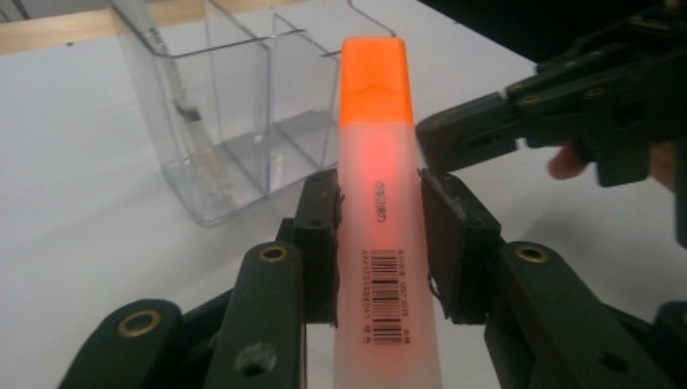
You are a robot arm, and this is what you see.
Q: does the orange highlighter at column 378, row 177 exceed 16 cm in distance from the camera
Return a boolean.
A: false
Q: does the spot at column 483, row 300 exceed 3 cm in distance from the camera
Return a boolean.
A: true
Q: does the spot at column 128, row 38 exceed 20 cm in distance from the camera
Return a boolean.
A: false
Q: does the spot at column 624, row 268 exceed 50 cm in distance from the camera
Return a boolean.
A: false
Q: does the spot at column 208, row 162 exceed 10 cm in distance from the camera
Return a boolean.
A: true
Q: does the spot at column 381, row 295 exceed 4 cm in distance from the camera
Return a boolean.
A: true
